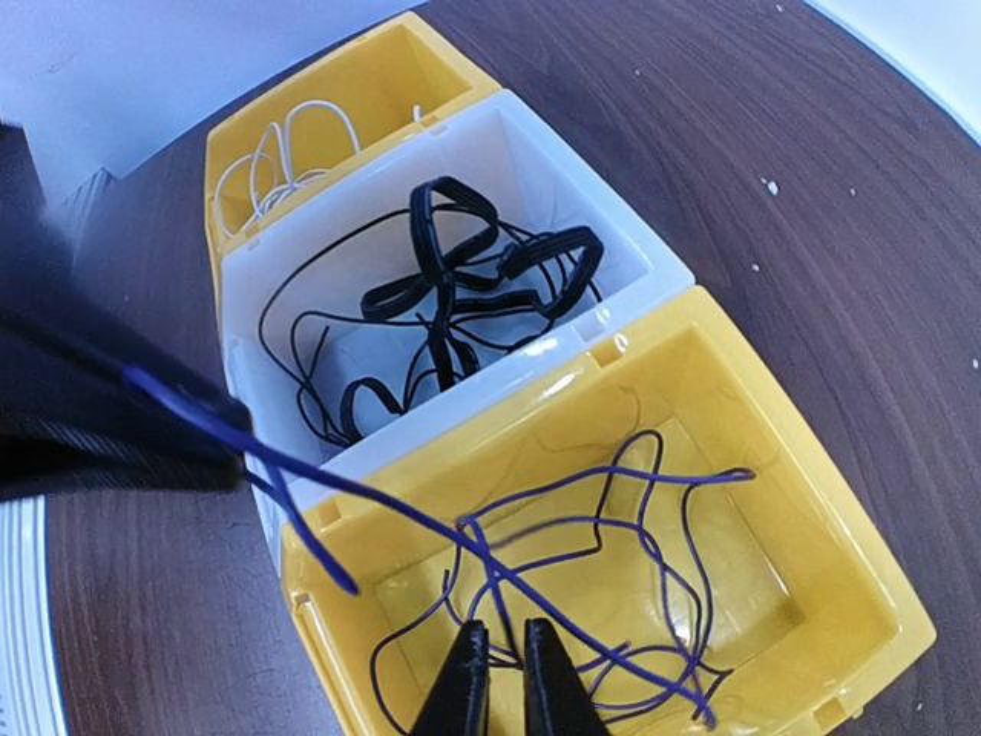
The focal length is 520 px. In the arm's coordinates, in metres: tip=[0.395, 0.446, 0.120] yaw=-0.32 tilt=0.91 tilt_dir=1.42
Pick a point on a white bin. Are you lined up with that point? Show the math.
White bin: pixel (495, 144)
Where the gripper would land, going straight down: (564, 626)
Error right in the image ≈ -0.008 m
Error up in the image ≈ 0.180 m
Image right, in the arm's axes = (cos(yaw), sin(yaw)) = (cos(-0.32), sin(-0.32)) = (0.949, -0.315)
Image up, in the arm's axes = (-sin(yaw), cos(yaw)) = (0.315, 0.949)
Move = error right · image right + error up · image up = -0.008 · (0.949, -0.315) + 0.180 · (0.315, 0.949) = (0.049, 0.173) m
Target = tip + move = (0.395, 0.446) + (0.049, 0.173) = (0.444, 0.619) m
Distance to move = √(0.049² + 0.173²) = 0.180 m
Lined up (within 0.02 m)? 0.180 ≥ 0.02, so no
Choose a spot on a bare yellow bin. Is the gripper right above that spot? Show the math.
Bare yellow bin: pixel (400, 68)
Where the gripper would land, going straight down: (564, 626)
Error right in the image ≈ -0.063 m
Error up in the image ≈ 0.277 m
Image right, in the arm's axes = (cos(yaw), sin(yaw)) = (cos(-0.32), sin(-0.32)) = (0.949, -0.315)
Image up, in the arm's axes = (-sin(yaw), cos(yaw)) = (0.315, 0.949)
Move = error right · image right + error up · image up = -0.063 · (0.949, -0.315) + 0.277 · (0.315, 0.949) = (0.027, 0.283) m
Target = tip + move = (0.395, 0.446) + (0.027, 0.283) = (0.422, 0.729) m
Distance to move = √(0.027² + 0.283²) = 0.284 m
Lined up (within 0.02 m)? 0.284 ≥ 0.02, so no
